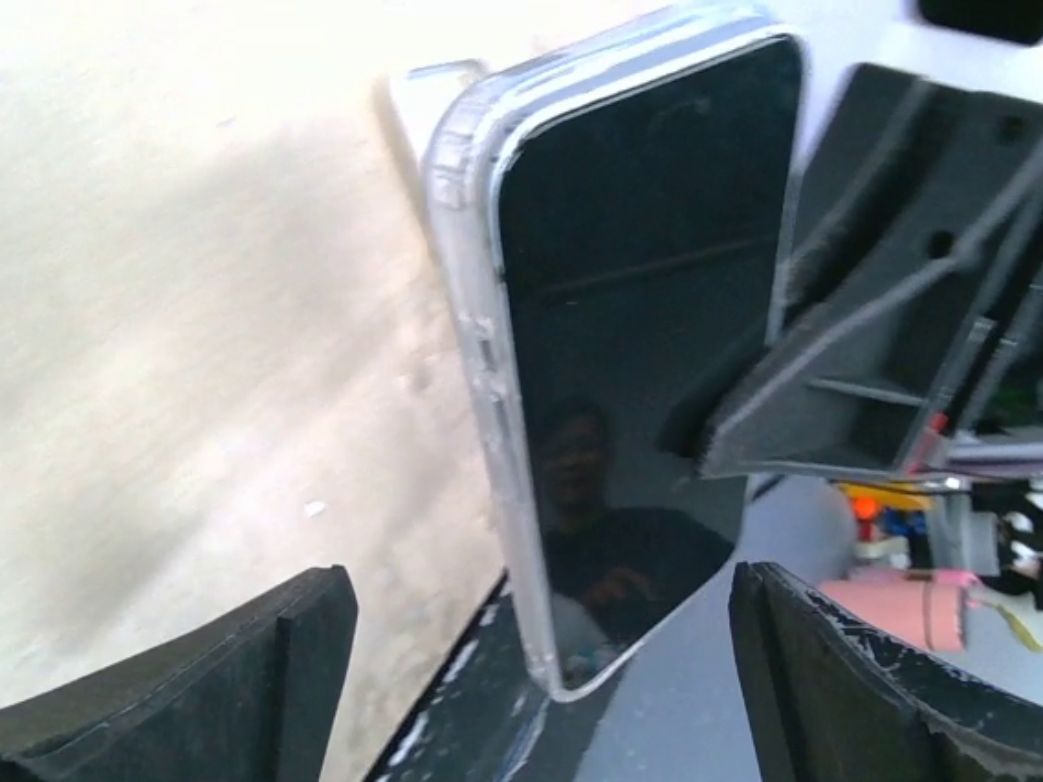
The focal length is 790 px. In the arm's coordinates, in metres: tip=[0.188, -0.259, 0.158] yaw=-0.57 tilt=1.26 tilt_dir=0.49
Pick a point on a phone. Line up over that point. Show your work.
Phone: pixel (609, 154)
Spot straight below the gripper: (121, 572)
Error right in the picture ≈ -0.029 m (as if seen from straight overhead; perspective puts the point's pixel right of the landing spot)
Error up in the picture ≈ 0.062 m
Picture right, in the arm's axes = (cos(yaw), sin(yaw)) = (cos(-0.57), sin(-0.57)) = (0.842, -0.540)
Picture up, in the arm's axes = (-sin(yaw), cos(yaw)) = (0.540, 0.842)
Move = error right × picture right + error up × picture up = -0.029 × (0.842, -0.540) + 0.062 × (0.540, 0.842) = (0.009, 0.068) m
Target = tip + move = (0.188, -0.259) + (0.009, 0.068) = (0.197, -0.191) m
Distance to move = √(0.009² + 0.068²) = 0.069 m
Lined up before the move (within 0.02 m)? 0.069 ≥ 0.02, so no
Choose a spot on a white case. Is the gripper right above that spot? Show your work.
White case: pixel (673, 41)
Spot straight below the gripper: (121, 572)
Error right in the picture ≈ -0.026 m (as if seen from straight overhead; perspective puts the point's pixel right of the landing spot)
Error up in the picture ≈ 0.080 m
Picture right, in the arm's axes = (cos(yaw), sin(yaw)) = (cos(-0.57), sin(-0.57)) = (0.842, -0.540)
Picture up, in the arm's axes = (-sin(yaw), cos(yaw)) = (0.540, 0.842)
Move = error right × picture right + error up × picture up = -0.026 × (0.842, -0.540) + 0.080 × (0.540, 0.842) = (0.021, 0.081) m
Target = tip + move = (0.188, -0.259) + (0.021, 0.081) = (0.209, -0.178) m
Distance to move = √(0.021² + 0.081²) = 0.084 m
Lined up (within 0.02 m)? 0.084 ≥ 0.02, so no
